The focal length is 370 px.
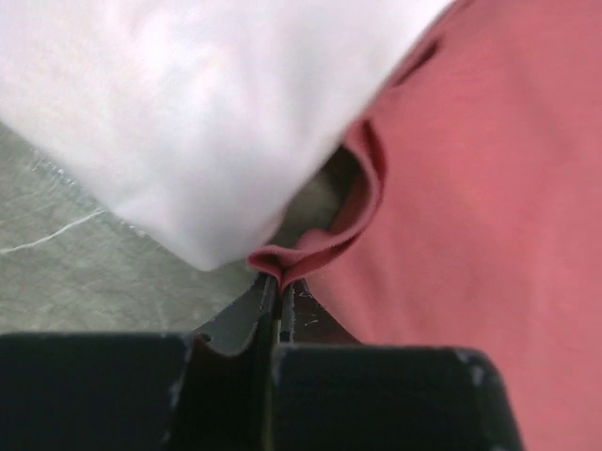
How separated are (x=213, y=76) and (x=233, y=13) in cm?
2.2

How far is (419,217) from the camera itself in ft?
0.624

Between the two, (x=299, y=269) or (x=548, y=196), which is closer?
(x=299, y=269)

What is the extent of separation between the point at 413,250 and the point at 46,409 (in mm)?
183

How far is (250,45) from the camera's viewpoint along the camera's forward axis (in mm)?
124

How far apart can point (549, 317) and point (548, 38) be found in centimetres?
16.1

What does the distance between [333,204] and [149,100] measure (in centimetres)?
9.3

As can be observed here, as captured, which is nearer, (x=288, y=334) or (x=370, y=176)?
(x=288, y=334)

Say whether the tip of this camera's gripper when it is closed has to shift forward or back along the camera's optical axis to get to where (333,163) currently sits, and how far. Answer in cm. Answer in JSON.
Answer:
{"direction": "forward", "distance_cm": 2.5}

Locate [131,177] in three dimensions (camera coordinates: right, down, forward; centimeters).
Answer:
(-6.0, -1.8, 13.0)

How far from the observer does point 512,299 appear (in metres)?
0.217

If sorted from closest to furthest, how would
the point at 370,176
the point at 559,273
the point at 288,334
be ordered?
1. the point at 288,334
2. the point at 370,176
3. the point at 559,273

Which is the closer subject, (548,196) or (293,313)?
(293,313)

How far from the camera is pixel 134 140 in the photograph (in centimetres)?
12.4

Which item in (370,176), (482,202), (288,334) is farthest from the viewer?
(482,202)

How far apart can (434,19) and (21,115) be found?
0.144 meters

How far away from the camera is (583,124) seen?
202mm

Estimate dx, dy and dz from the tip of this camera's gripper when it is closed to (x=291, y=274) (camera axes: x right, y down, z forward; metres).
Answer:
(0.003, -0.001, -0.021)

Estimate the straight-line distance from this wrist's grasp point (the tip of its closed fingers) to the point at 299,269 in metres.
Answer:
0.015

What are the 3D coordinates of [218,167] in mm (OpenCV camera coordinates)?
(-29, -21, 130)

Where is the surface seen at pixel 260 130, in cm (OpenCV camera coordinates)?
(-1.4, -3.4, 12.8)

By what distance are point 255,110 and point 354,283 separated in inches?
4.03

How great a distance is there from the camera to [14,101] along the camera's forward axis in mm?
115

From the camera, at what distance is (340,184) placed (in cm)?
17.8

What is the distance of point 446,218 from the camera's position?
0.193 m

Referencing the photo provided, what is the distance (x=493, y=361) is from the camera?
22.4 cm

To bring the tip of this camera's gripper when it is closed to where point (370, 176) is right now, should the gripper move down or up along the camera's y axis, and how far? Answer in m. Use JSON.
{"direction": "up", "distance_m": 0.041}
